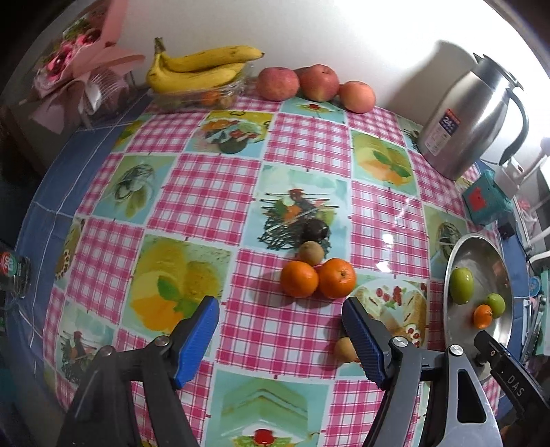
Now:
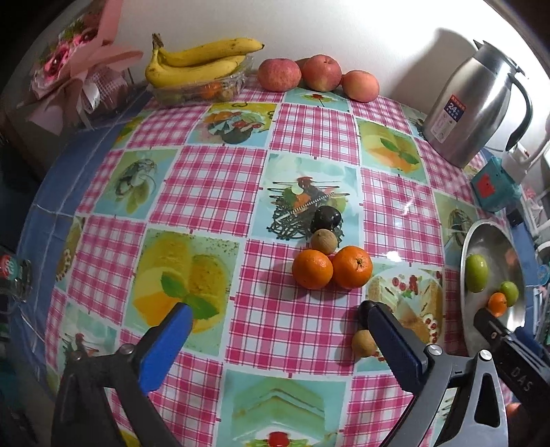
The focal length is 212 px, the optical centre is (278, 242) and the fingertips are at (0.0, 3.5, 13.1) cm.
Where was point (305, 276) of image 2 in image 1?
[291, 285]
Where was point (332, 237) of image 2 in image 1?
[318, 249]
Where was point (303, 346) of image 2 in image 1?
[288, 350]
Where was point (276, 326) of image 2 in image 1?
[263, 331]
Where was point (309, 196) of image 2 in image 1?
[299, 208]
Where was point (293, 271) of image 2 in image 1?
[281, 280]
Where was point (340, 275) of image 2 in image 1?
[324, 285]
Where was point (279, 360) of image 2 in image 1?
[265, 362]
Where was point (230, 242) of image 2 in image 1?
[223, 250]
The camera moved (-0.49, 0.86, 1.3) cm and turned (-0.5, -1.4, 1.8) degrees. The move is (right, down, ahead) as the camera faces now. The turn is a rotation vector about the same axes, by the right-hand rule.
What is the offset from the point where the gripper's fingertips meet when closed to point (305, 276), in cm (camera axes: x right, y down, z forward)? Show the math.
Same point in image 1: (291, 285)
Lens distortion: small
Corrected for the turn = (291, 285) rotated by (0.5, 1.4, -1.8) degrees = (297, 283)
Shift in x = 297 − 305 = -8 px, too small to triangulate
Estimated depth ≈ 17.4 cm
Right of the camera = (x − centre x) × depth ÷ focal length = (305 − 278) × 17.4 ÷ 212 = 2.2 cm
Down from the camera = (y − centre y) × depth ÷ focal length = (276 − 242) × 17.4 ÷ 212 = 2.8 cm
Offset = (right, down, depth) − fingertips = (2.2, 2.8, 17.4) − (0.0, 3.5, 13.1) = (2.2, -0.7, 4.3) cm
Would closing now pinch that exact spot? no
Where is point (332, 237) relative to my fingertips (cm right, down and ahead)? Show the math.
Same point in image 1: (318, 249)
Lens distortion: too large to triangulate
Estimated depth ≈ 19.4 cm
Right of the camera = (x − centre x) × depth ÷ focal length = (332 − 278) × 19.4 ÷ 212 = 4.9 cm
Down from the camera = (y − centre y) × depth ÷ focal length = (237 − 242) × 19.4 ÷ 212 = -0.5 cm
Offset = (right, down, depth) − fingertips = (4.9, -0.5, 19.4) − (0.0, 3.5, 13.1) = (4.9, -4.0, 6.3) cm
Would closing now pinch that exact spot? no
